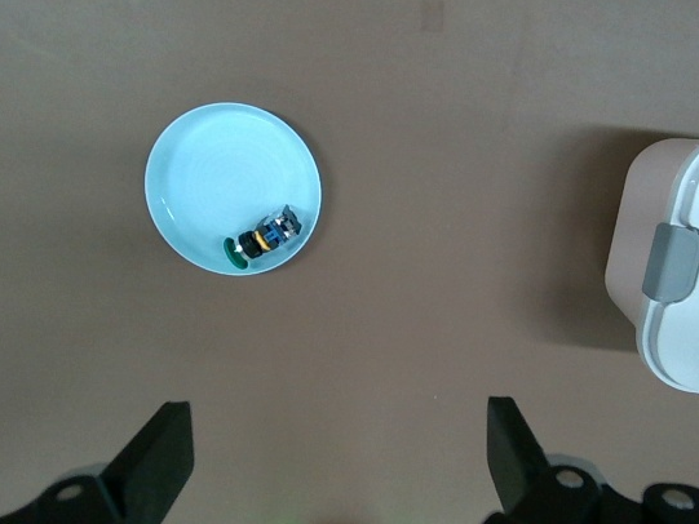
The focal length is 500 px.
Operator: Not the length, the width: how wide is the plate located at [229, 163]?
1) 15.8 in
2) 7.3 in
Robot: 2)
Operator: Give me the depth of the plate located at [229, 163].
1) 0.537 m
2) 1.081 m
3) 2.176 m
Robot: 1)
